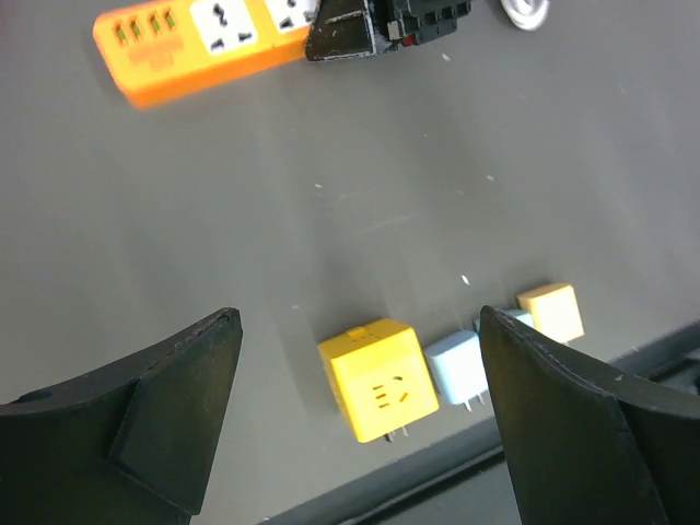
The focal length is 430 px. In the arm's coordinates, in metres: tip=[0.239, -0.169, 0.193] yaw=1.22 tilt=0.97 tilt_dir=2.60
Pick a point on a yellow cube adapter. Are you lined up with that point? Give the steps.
Yellow cube adapter: pixel (375, 366)
Where the gripper would land if lowered straight down: (299, 304)
Offset right in the picture ≈ 0.043 m
Offset up in the picture ≈ -0.039 m
Picture right, in the arm's axes = (cos(yaw), sin(yaw)) = (cos(1.22), sin(1.22)) = (0.344, 0.939)
Picture up, in the arm's axes = (-sin(yaw), cos(yaw)) = (-0.939, 0.344)
Move = offset right × picture right + offset up × picture up = 0.043 × (0.344, 0.939) + (-0.039) × (-0.939, 0.344) = (0.051, 0.027) m
Target = tip + move = (0.239, -0.169) + (0.051, 0.027) = (0.290, -0.142) m
Length of the move = √(0.051² + 0.027²) = 0.058 m
Lined up (within 0.02 m)? 0.058 ≥ 0.02, so no
